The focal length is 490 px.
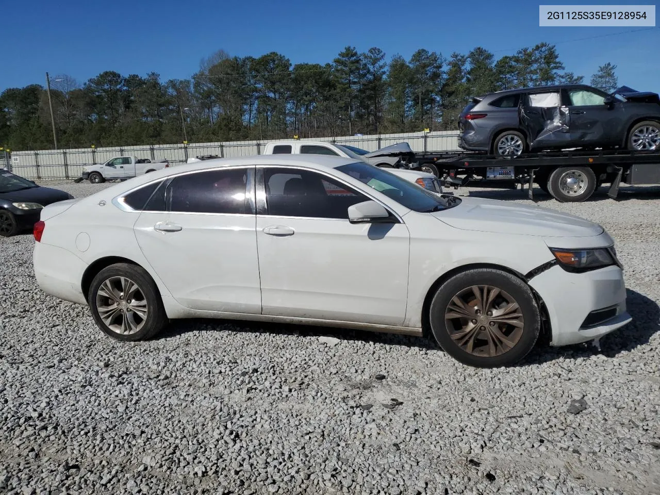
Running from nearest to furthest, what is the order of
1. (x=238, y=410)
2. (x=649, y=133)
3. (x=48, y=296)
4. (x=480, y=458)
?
(x=480, y=458), (x=238, y=410), (x=48, y=296), (x=649, y=133)

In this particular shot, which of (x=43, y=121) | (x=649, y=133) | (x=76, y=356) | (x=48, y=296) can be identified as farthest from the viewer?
(x=43, y=121)

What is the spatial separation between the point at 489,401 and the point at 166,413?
2073 millimetres

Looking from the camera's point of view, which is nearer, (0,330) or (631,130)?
(0,330)

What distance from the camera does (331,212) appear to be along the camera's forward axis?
384cm

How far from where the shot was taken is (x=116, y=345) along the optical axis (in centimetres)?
428

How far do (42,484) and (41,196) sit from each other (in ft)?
31.7

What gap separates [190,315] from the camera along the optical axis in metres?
4.24

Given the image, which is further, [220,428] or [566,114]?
[566,114]

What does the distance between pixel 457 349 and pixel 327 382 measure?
38.1 inches

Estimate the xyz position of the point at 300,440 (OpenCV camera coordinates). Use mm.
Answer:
(-167, 1110, 2846)

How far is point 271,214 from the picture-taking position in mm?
3938

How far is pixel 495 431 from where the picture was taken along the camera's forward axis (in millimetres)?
2867

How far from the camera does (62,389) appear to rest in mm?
3518

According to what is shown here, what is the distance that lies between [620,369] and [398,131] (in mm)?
32697

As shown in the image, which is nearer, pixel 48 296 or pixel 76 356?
pixel 76 356

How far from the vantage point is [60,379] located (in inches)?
145

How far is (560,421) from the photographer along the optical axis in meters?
2.94

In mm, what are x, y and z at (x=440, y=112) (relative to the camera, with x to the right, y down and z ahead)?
(11208, -13716, 50156)

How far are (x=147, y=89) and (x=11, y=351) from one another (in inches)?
2891

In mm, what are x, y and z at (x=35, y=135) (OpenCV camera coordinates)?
(-34885, -13215, 58594)

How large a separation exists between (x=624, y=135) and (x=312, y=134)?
2987cm

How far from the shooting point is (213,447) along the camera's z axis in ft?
9.16
